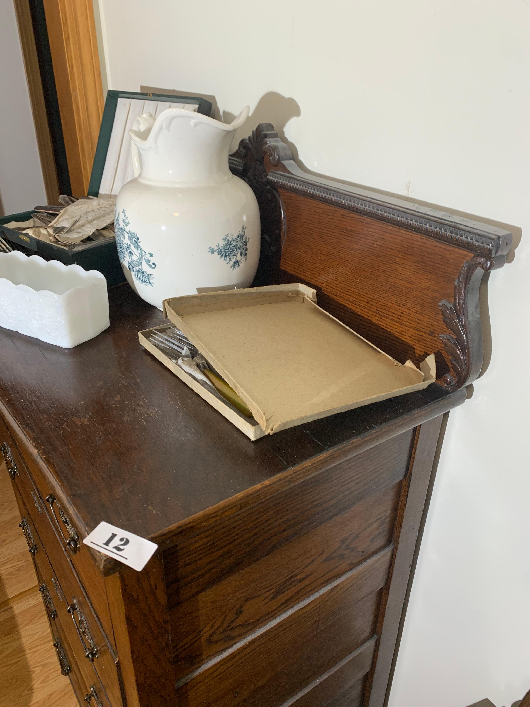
Could a parallel gripper set to 50 centimetres close around the white ceramic pitcher at x=186, y=209?
yes
If I drew a straight line from the white paper price tag at x=121, y=545 to the white ceramic pitcher at x=186, y=209, how long would it be?
About 46.4 centimetres.
Pick the nearer of the open cardboard box at x=286, y=356 and the white paper price tag at x=121, y=545.
the white paper price tag
What would a ruler say the open cardboard box at x=286, y=356 is, lengthwise?
Estimated 36.4 centimetres.
Can you estimate how wide the open cardboard box at x=286, y=356 actually is?
20.0 centimetres wide.
